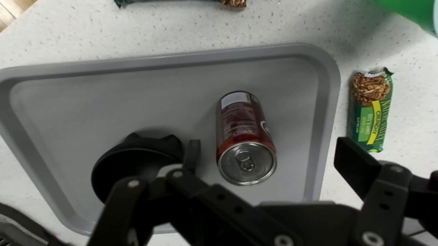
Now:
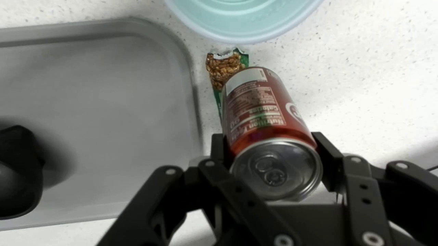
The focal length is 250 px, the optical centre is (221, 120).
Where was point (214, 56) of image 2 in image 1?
[365, 75]
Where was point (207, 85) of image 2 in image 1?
[343, 101]
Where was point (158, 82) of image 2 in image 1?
[302, 97]
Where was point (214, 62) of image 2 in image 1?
[363, 80]
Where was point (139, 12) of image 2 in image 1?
[305, 38]
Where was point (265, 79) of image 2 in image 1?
moved
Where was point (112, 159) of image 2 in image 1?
hidden
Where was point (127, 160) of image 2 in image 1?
hidden
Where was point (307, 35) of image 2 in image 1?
out of view
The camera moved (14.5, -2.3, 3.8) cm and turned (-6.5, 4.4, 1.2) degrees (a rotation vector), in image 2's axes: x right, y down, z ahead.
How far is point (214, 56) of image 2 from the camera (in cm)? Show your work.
In image 1: (365, 75)
Lens distortion: small
Corrected for the turn = (365, 75) rotated by (6.5, -4.4, -1.2) degrees = (343, 45)
Disparity in x = 343 - 214 = 129 px
Pixels from centre = 343 - 221 = 122 px
Depth = (focal length * move right - pixels from centre * move ahead) / disparity = (250 * 14.5 - 122 * 3.8) / 129 = (3625 - 463.6) / 129 = 3161.4 / 129 = 24.5 cm
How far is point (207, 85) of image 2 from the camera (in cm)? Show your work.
In image 1: (343, 101)
Lens distortion: small
Corrected for the turn = (343, 101) rotated by (6.5, -4.4, -1.2) degrees = (321, 71)
Disparity in x = 321 - 207 = 114 px
Pixels from centre = 321 - 221 = 100 px
Depth = (focal length * move right - pixels from centre * move ahead) / disparity = (250 * 14.5 - 100 * 3.8) / 114 = (3625 - 380) / 114 = 3245 / 114 = 28.5 cm
